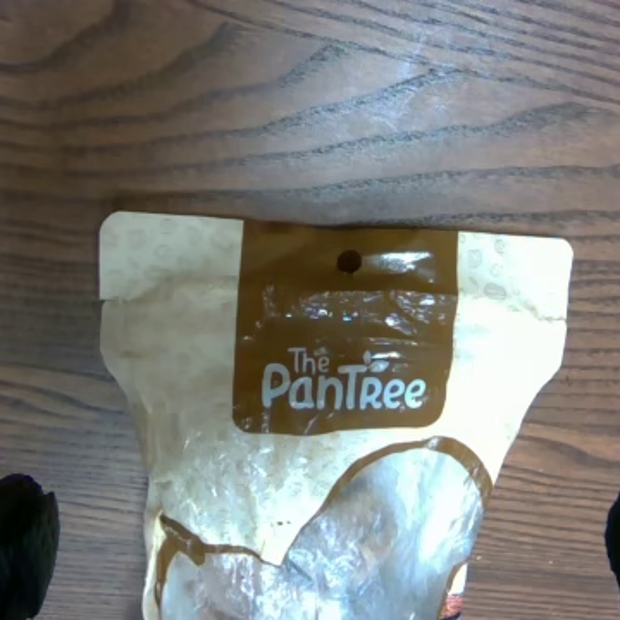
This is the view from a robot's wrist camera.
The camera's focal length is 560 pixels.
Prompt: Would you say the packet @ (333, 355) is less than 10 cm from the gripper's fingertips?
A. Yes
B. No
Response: A. Yes

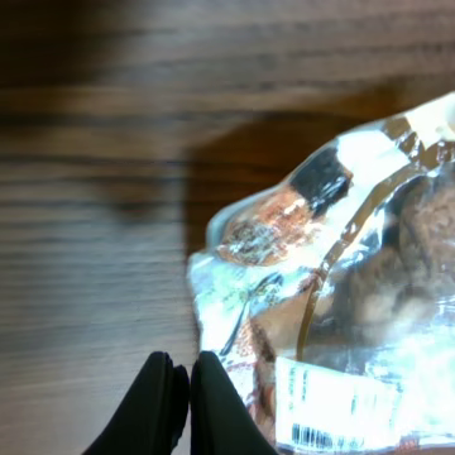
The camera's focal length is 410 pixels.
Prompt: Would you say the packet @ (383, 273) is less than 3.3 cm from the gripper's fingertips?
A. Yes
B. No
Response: B. No

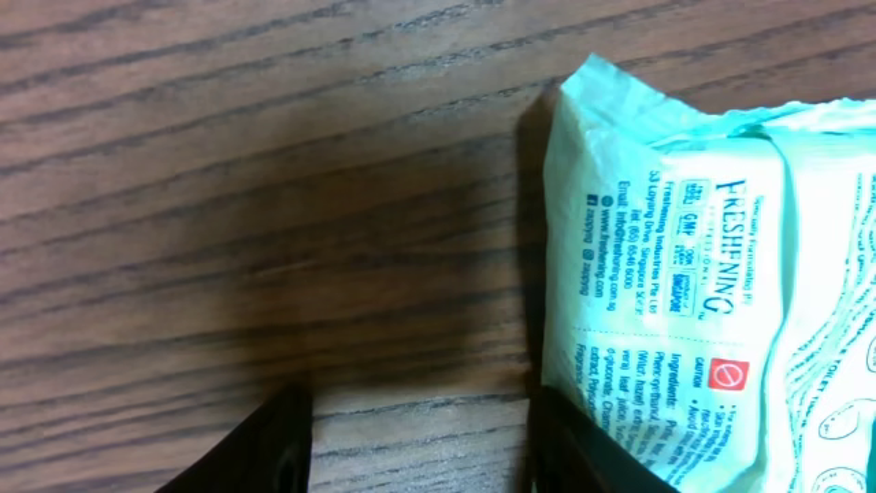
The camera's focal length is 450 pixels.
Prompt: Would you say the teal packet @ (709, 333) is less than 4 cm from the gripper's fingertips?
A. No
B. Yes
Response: A. No

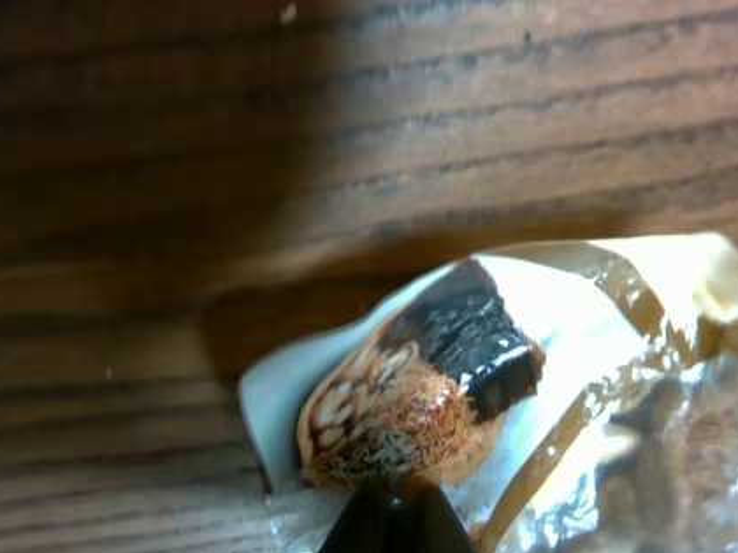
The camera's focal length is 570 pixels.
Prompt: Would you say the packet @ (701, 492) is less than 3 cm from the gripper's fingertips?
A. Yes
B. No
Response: B. No

